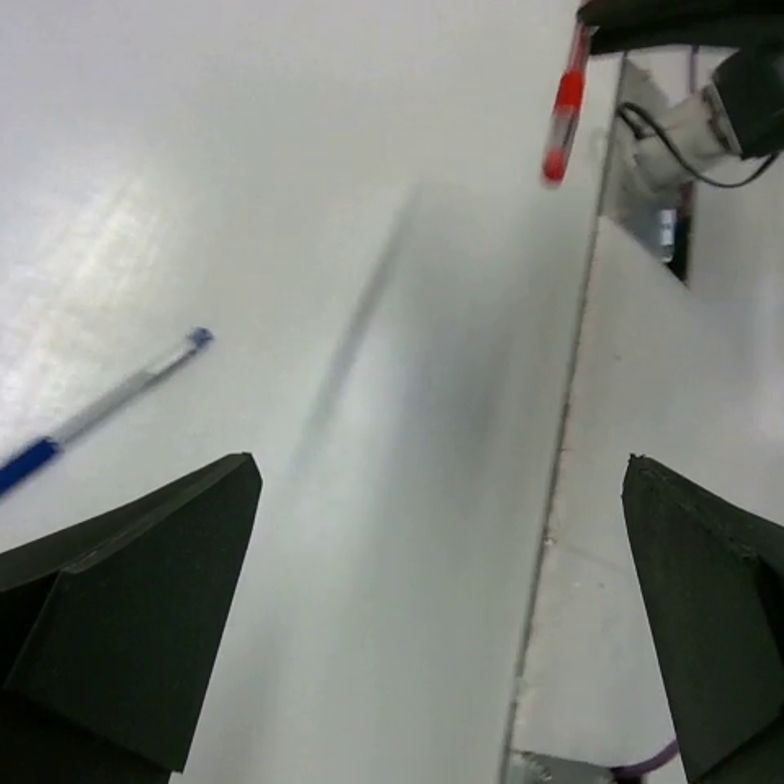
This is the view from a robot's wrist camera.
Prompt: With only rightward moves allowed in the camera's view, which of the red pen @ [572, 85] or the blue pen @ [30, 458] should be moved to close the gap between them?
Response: the blue pen

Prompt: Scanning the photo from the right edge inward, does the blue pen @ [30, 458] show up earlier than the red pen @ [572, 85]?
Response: no

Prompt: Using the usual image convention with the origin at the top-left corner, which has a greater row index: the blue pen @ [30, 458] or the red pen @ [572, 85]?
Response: the blue pen

